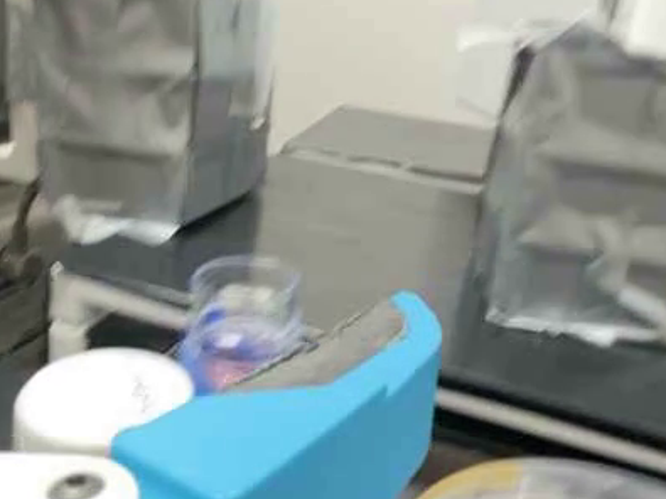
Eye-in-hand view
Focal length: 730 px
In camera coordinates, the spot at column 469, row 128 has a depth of 78.2cm.
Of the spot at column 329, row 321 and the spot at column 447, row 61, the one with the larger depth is the spot at column 447, row 61.
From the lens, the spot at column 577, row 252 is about 30.0cm away.
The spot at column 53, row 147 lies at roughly 36.4cm from the camera.
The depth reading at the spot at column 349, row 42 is 107.4cm.
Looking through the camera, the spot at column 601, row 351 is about 29.9cm away.
